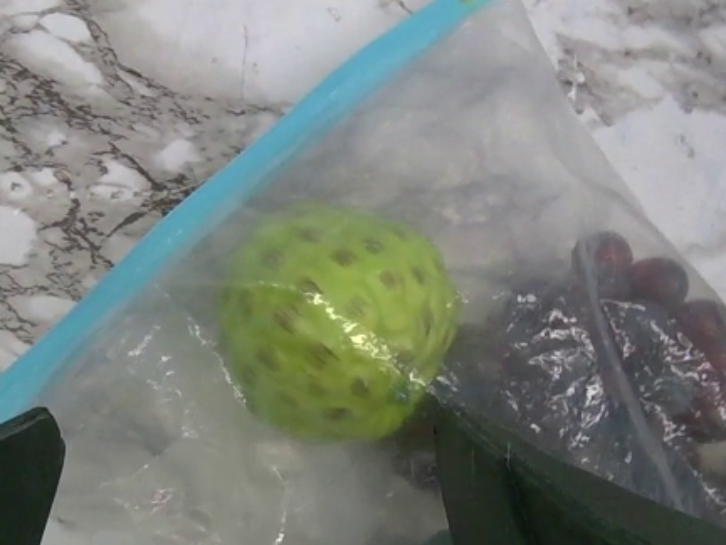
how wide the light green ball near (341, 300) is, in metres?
It measures about 0.068 m.
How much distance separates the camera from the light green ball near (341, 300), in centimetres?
17.3 cm or so.
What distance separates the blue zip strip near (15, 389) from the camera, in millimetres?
About 185 mm.
